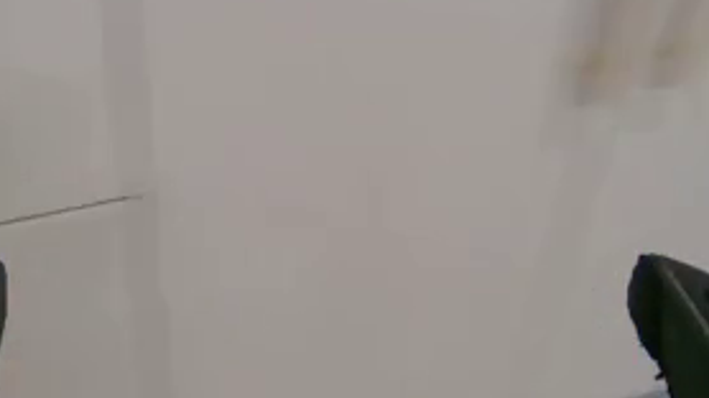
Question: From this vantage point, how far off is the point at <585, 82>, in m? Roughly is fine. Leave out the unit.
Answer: 0.73

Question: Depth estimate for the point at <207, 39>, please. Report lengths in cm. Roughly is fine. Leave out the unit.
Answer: 52

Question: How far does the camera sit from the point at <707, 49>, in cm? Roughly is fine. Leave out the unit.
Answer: 78

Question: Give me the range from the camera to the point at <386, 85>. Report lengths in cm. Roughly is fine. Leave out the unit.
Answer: 61

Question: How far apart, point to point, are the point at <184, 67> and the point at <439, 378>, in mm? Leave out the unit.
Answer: 478

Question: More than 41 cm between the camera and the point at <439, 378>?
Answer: yes

